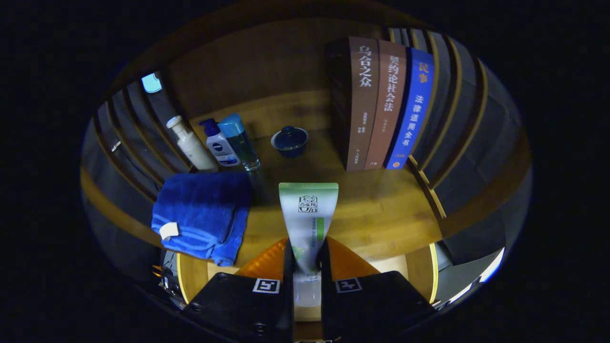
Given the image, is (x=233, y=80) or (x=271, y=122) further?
(x=271, y=122)

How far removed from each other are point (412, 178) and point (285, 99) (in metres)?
0.341

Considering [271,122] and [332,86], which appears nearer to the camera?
[332,86]

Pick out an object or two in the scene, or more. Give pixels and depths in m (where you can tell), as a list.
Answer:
- tube (308, 216)
- countertop (381, 209): 0.236 m
- towel (202, 215): 0.187 m

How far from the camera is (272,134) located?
40.9cm

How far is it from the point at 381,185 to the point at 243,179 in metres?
0.249

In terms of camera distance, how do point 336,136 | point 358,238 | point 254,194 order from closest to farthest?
point 358,238 → point 254,194 → point 336,136

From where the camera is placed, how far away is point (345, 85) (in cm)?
18.3

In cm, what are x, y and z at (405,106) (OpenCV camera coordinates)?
(13.8, -11.6, 16.8)

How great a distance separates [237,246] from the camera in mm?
200

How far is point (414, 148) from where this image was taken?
0.864 feet

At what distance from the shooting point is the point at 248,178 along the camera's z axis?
0.274 metres

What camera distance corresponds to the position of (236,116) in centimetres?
22.6

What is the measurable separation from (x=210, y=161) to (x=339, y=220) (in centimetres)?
31.2

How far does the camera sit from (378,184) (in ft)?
0.888

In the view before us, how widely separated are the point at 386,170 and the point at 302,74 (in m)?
0.293

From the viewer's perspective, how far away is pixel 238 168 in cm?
34.0

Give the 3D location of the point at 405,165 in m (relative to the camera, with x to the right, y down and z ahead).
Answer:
(0.209, -0.032, 0.293)
